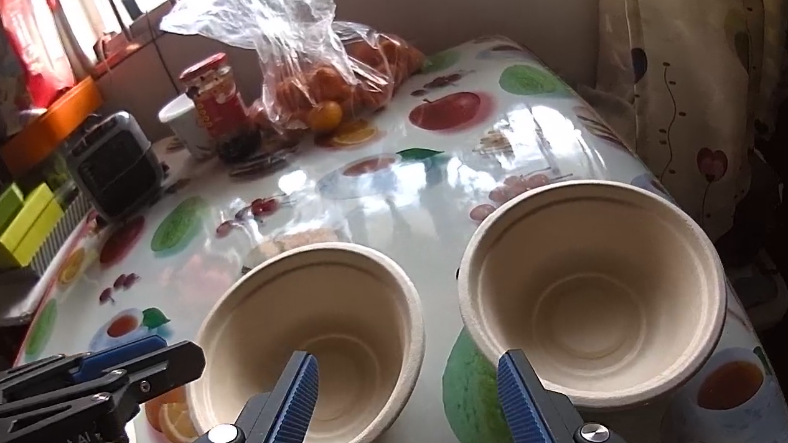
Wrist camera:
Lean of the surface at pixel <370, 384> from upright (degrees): 79 deg
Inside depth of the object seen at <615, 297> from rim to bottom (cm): 5.0 cm
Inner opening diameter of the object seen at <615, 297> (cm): 11.8 cm
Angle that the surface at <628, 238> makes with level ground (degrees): 61 deg
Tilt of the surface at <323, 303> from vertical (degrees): 33 deg
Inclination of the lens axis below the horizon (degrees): 40 deg
